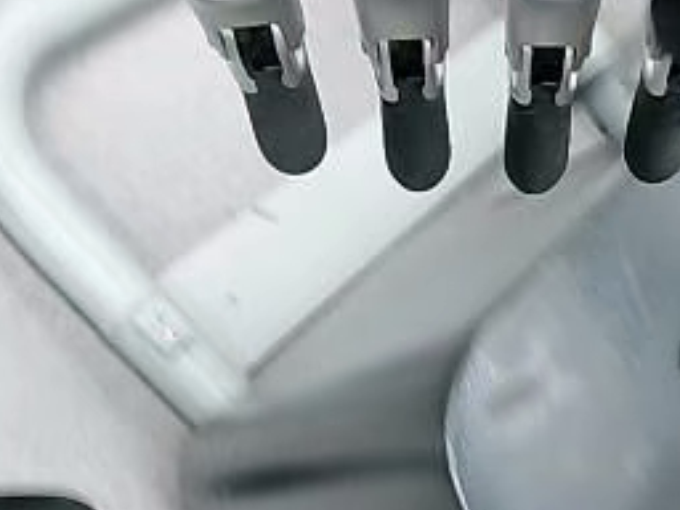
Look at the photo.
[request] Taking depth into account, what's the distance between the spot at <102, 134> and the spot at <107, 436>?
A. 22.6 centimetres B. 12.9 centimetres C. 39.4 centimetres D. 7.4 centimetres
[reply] A.
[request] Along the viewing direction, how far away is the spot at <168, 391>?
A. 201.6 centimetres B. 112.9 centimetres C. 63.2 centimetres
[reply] C.
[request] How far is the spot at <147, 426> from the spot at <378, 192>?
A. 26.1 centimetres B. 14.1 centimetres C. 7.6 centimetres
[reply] A.
